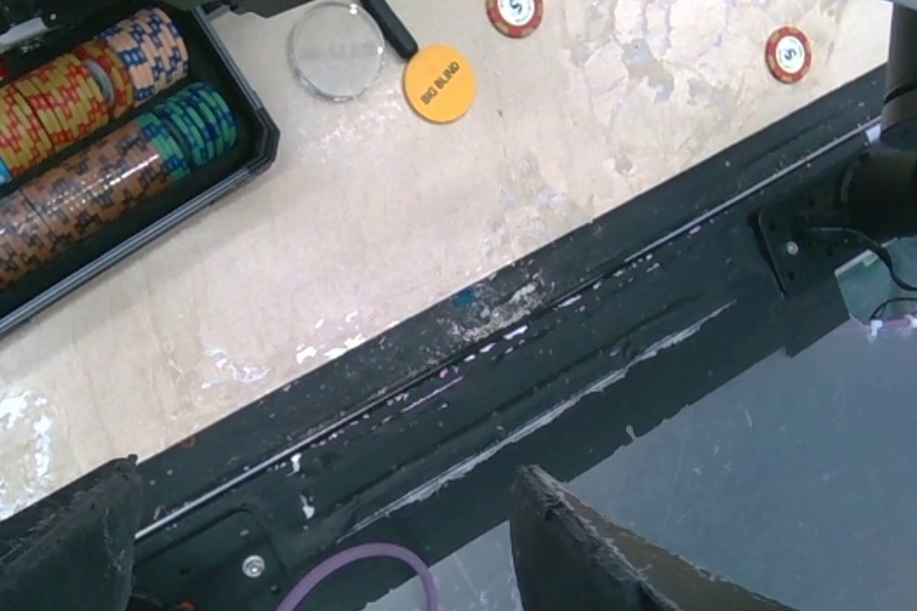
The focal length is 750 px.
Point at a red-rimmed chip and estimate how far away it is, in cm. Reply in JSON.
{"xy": [787, 46], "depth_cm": 55.1}
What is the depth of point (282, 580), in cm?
46.1
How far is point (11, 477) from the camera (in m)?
0.420
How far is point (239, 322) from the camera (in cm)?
45.0
